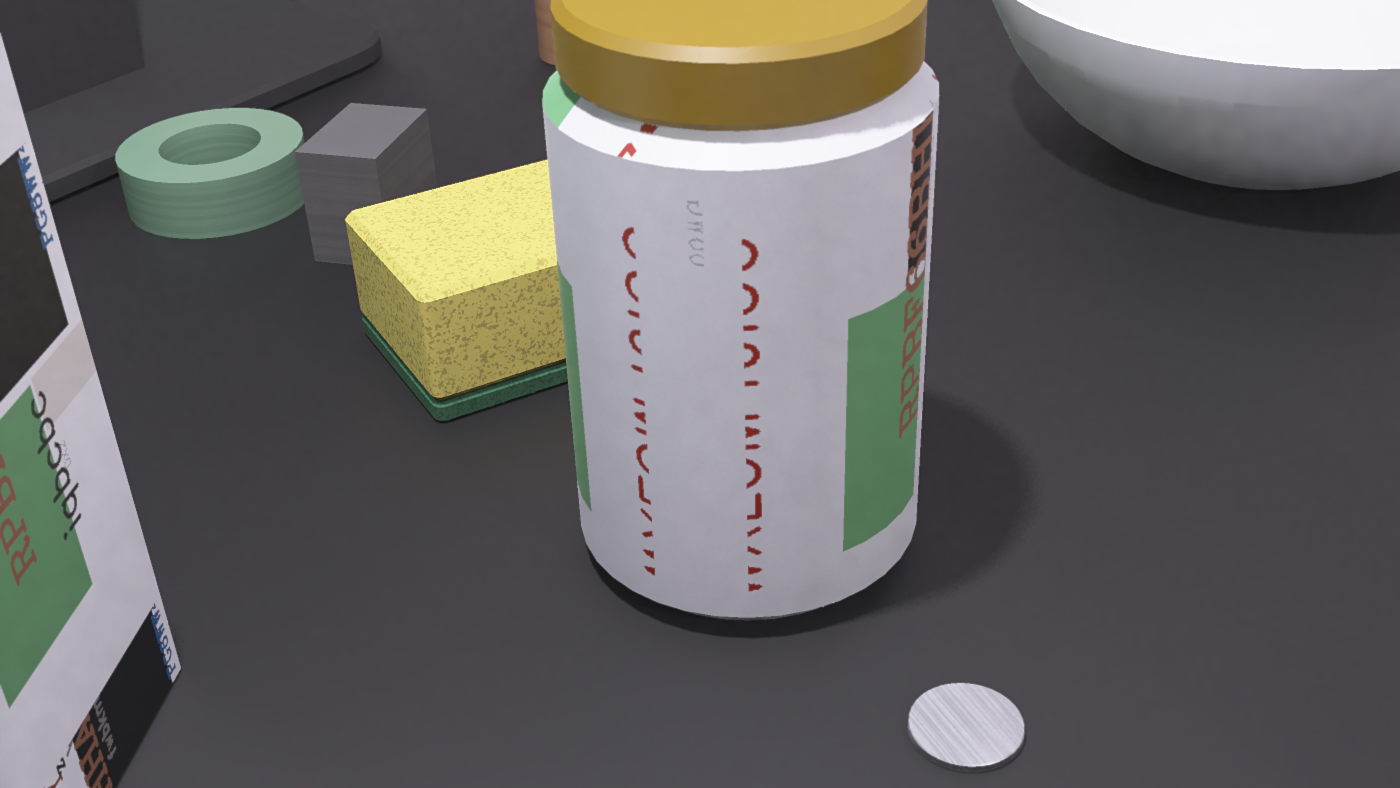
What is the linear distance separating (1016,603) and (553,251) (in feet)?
0.473

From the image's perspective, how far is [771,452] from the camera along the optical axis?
300 mm

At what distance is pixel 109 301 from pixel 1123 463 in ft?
0.944

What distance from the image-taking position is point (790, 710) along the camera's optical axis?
1.011 feet

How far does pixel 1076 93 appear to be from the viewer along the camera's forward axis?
473 millimetres

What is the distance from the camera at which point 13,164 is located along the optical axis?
0.834 feet

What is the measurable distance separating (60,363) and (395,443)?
12.6cm

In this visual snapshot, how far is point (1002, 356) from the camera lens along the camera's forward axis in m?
0.416

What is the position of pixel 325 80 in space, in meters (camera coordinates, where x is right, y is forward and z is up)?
(-0.140, 0.588, 0.117)

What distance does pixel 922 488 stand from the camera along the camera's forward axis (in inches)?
14.48

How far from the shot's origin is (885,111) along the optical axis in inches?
10.95

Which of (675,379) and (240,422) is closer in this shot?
(675,379)

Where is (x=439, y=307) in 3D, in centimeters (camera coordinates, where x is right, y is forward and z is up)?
(-6.3, 38.0, 2.1)

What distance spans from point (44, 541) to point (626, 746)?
112mm

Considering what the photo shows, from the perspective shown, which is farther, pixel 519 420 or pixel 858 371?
pixel 519 420

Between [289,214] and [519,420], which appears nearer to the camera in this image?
[519,420]

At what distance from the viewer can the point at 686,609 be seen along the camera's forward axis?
0.325m
